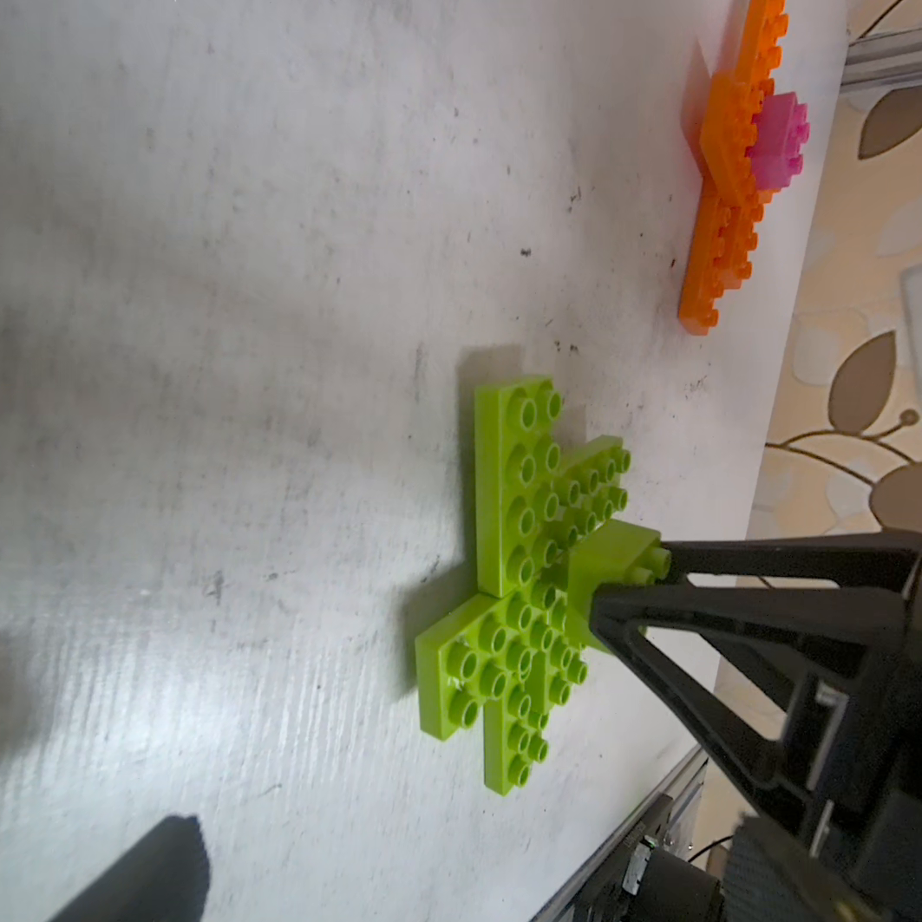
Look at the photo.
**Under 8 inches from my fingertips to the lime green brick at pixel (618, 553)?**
yes

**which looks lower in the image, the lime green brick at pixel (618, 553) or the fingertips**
the fingertips

